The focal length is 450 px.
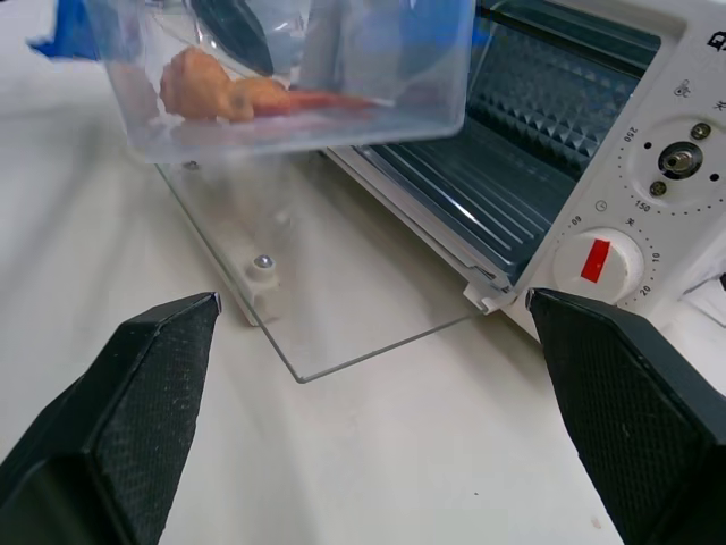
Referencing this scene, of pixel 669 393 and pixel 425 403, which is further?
pixel 425 403

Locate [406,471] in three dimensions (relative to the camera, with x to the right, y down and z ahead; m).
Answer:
(0.021, 0.086, 0.189)

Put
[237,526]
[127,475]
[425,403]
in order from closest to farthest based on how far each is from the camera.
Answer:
[127,475], [237,526], [425,403]

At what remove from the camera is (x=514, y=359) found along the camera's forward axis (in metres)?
0.260

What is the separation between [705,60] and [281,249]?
230 millimetres

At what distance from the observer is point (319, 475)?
18.0 centimetres

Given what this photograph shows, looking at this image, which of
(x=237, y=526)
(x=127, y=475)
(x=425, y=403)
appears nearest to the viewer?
(x=127, y=475)

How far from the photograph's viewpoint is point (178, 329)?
3.13 inches

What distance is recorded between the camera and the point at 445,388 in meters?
0.231

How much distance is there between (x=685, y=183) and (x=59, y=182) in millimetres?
355

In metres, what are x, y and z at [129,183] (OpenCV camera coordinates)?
(-0.157, -0.060, 0.307)

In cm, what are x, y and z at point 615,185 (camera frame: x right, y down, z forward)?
(12.6, -4.1, 21.6)

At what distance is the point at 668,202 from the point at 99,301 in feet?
0.903

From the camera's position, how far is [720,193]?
183 millimetres

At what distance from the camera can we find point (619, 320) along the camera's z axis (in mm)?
74

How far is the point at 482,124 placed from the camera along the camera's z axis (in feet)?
1.577

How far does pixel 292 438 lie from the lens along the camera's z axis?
0.625 ft

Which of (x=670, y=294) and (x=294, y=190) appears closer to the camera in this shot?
(x=670, y=294)

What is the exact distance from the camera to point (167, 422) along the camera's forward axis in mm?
73

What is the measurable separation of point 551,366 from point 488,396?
0.494ft

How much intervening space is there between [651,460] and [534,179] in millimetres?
378

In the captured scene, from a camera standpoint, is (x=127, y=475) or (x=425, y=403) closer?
(x=127, y=475)

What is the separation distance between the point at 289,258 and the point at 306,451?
5.12 inches
